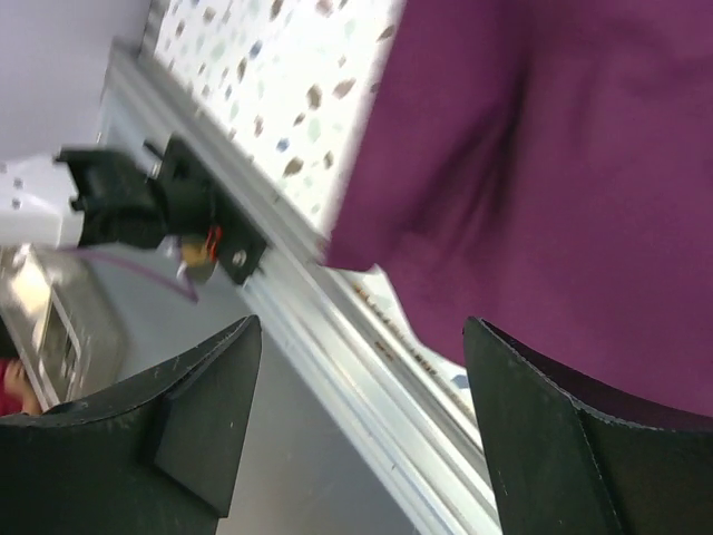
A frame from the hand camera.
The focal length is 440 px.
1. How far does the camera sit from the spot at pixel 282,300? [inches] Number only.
17.7
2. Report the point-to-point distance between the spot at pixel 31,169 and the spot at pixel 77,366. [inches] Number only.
15.2
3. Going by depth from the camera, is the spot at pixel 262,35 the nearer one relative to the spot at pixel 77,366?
Yes.
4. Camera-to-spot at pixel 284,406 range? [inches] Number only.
18.4
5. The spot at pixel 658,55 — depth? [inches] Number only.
7.1
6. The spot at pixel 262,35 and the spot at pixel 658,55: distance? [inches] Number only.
13.9
